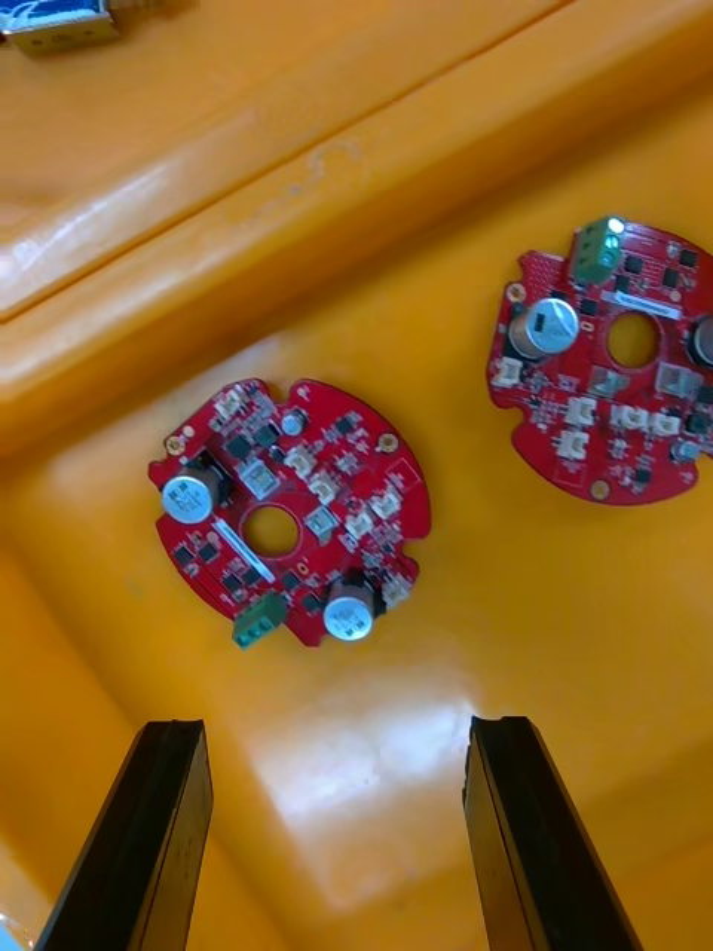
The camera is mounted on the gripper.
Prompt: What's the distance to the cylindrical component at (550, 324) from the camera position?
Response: 17 centimetres.

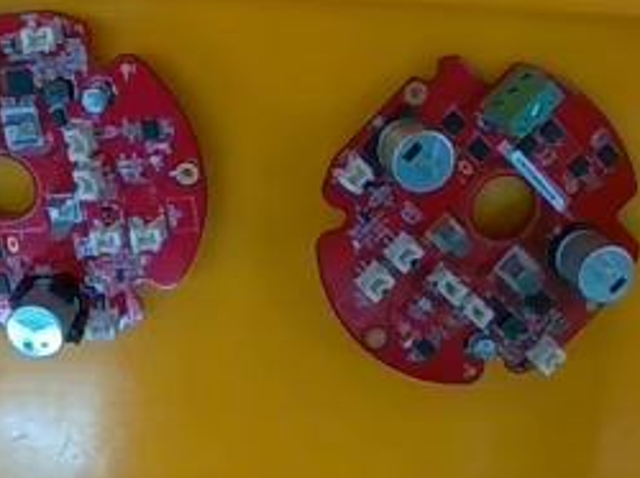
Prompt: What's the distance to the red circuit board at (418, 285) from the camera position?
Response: 27 centimetres.

